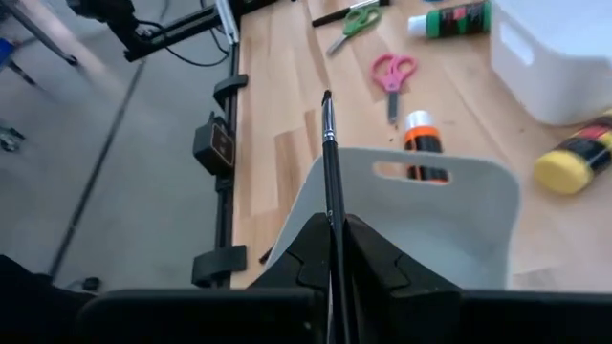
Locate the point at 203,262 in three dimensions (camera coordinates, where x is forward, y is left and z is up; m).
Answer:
(0.310, 0.103, -0.088)

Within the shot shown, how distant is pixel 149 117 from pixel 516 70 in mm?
2385

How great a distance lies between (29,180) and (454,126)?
290.4 cm

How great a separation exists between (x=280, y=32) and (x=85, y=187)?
197.2cm

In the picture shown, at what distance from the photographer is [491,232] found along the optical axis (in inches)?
9.11

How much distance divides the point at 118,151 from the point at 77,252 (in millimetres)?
741

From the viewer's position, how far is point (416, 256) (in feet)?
0.828

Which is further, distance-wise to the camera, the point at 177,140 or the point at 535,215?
the point at 177,140

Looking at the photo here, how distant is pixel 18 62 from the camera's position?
352.9 centimetres

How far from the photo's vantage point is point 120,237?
1.588m

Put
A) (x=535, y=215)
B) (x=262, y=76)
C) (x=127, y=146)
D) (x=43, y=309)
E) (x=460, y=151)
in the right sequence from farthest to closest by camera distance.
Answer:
1. (x=127, y=146)
2. (x=43, y=309)
3. (x=262, y=76)
4. (x=460, y=151)
5. (x=535, y=215)

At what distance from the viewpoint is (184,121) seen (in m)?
2.052

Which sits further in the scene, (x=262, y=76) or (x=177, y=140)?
(x=177, y=140)

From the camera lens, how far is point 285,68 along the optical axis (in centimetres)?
48.8

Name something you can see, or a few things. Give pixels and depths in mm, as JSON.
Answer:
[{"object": "brush", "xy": [329, 163], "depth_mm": 113}, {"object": "grey tray", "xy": [420, 225], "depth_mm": 266}]

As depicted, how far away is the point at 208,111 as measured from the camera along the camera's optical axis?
6.693 feet

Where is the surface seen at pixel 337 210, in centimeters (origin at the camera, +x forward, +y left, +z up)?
(10.2, -1.0, -1.2)

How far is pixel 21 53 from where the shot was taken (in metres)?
3.549
